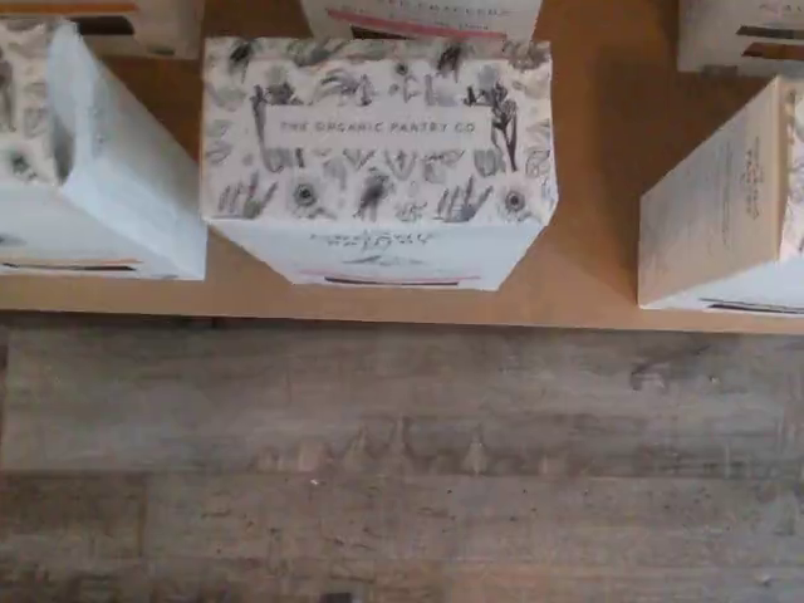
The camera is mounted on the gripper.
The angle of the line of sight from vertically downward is 7°.
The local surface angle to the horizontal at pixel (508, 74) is 2°.
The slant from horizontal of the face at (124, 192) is 86°.
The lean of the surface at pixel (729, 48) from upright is 1°.
